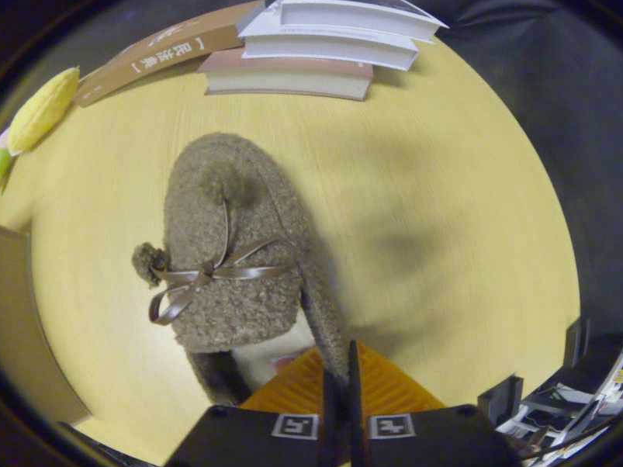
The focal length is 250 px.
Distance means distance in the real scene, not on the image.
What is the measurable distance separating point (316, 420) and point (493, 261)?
215mm

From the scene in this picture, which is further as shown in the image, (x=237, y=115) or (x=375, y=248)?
(x=237, y=115)

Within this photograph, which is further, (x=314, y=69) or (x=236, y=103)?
(x=236, y=103)

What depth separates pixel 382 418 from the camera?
5.7 cm

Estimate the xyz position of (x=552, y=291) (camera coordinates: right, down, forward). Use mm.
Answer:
(272, 71, 184)

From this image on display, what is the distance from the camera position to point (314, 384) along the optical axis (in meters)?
0.092

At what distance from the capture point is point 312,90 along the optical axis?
21.8 cm

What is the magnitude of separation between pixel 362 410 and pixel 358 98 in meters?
0.282

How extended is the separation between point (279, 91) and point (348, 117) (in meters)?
0.079

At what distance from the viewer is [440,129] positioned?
22.8 centimetres

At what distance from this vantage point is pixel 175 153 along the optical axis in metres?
0.200

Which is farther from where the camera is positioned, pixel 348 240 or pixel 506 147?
pixel 506 147

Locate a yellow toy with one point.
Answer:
(42, 108)

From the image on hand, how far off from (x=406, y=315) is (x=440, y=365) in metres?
0.064

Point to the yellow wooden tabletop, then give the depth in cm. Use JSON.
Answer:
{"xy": [449, 194], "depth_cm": 20.6}

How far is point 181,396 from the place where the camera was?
0.148m

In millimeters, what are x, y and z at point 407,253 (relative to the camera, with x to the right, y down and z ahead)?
(75, 17, 189)

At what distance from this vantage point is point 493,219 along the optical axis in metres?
0.201

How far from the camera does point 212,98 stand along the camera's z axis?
0.218 meters
